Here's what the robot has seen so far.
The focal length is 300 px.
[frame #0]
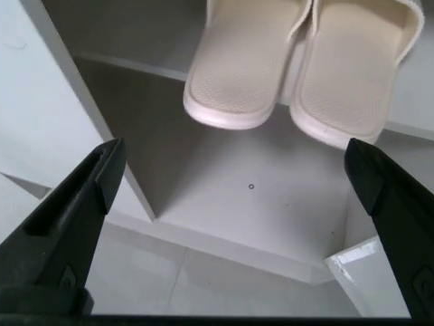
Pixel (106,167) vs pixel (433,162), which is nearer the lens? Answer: Pixel (106,167)
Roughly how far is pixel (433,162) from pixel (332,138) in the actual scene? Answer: 11.4 centimeters
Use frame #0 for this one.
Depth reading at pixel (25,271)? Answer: 6.4 centimeters
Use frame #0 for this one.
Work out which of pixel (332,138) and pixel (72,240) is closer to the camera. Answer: Pixel (72,240)
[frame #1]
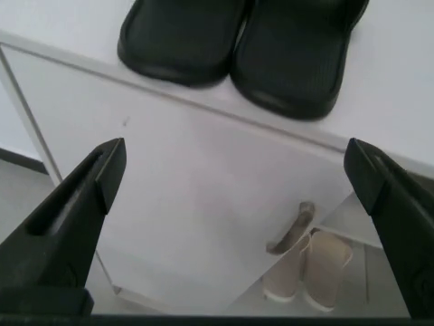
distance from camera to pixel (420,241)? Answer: 8.0 centimeters
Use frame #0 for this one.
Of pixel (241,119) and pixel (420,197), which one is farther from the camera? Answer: Pixel (241,119)
